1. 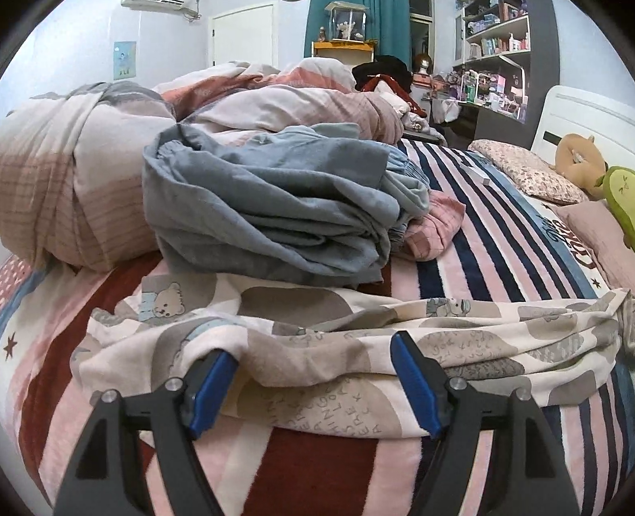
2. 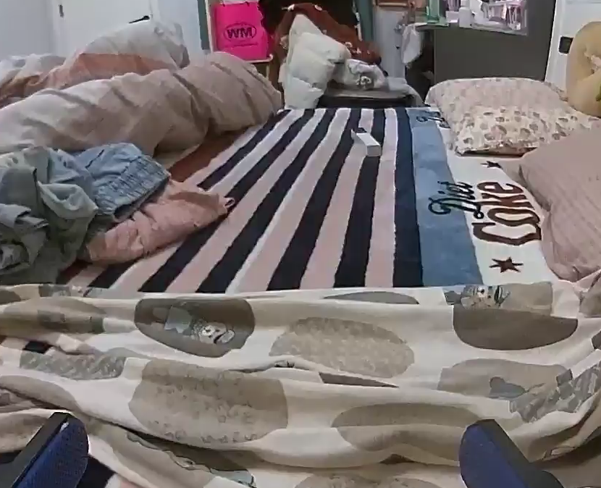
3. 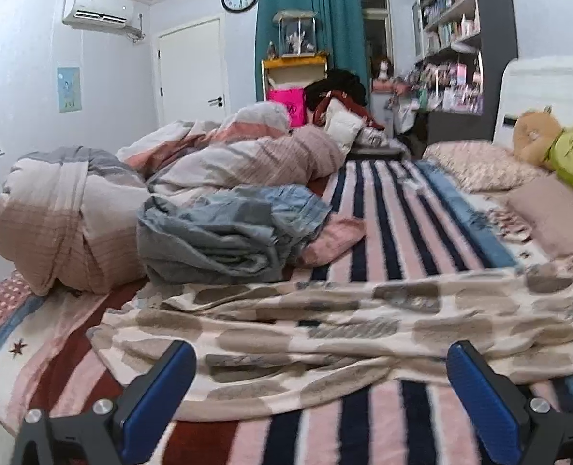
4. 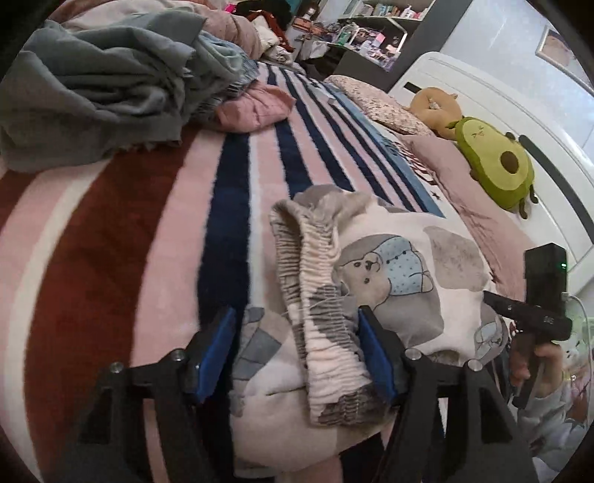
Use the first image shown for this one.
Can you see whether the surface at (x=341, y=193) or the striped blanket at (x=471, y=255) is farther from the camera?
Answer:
striped blanket at (x=471, y=255)
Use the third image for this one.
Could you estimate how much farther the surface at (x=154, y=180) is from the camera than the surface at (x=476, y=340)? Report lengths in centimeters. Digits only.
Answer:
39.1
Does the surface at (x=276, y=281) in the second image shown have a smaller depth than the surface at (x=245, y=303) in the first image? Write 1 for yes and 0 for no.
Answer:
0
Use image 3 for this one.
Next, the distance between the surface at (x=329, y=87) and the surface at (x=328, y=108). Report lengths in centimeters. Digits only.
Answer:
21.3
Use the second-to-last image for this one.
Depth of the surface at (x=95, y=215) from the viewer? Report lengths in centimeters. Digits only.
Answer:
48.3
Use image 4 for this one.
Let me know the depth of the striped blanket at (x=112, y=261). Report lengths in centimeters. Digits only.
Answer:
10.3
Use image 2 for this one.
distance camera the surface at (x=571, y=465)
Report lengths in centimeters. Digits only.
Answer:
22.3
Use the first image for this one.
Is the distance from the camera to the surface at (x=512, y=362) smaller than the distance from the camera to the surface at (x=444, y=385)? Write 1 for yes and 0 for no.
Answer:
0
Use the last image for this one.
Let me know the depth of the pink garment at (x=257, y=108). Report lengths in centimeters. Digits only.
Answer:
26.4
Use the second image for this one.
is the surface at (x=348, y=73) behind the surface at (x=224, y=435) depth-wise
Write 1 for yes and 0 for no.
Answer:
1
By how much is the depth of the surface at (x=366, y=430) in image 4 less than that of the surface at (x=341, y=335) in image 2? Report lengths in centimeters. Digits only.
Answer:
28.8
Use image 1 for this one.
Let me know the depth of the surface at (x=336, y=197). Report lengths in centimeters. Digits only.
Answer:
19.3
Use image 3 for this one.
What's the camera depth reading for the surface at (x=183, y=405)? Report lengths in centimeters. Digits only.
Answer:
28.0
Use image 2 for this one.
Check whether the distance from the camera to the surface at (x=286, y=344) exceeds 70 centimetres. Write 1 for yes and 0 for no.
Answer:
0
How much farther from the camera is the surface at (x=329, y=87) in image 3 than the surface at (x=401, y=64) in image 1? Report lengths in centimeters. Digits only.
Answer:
63.9
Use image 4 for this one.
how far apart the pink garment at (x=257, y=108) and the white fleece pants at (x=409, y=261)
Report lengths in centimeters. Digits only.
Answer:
27.0
